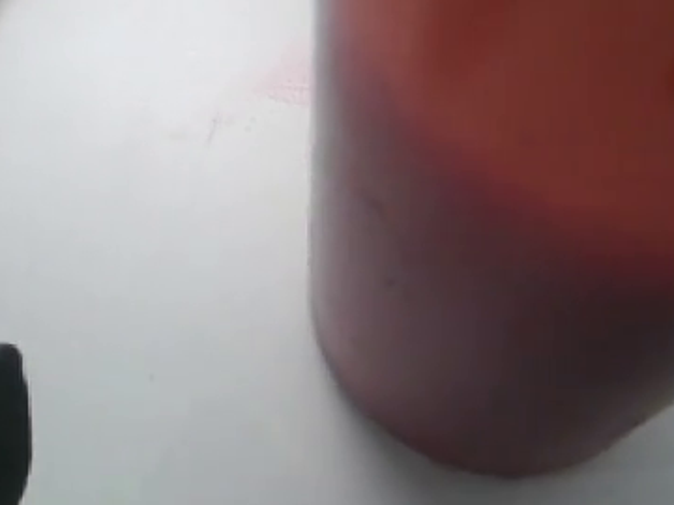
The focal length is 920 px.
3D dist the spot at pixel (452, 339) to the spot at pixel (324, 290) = 3.6 cm
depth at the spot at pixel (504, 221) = 8.2 cm
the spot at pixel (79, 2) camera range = 19.3 cm
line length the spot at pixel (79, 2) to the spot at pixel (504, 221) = 13.9 cm
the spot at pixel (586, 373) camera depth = 10.3 cm
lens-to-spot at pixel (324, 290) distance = 13.9 cm
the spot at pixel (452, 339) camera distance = 10.7 cm
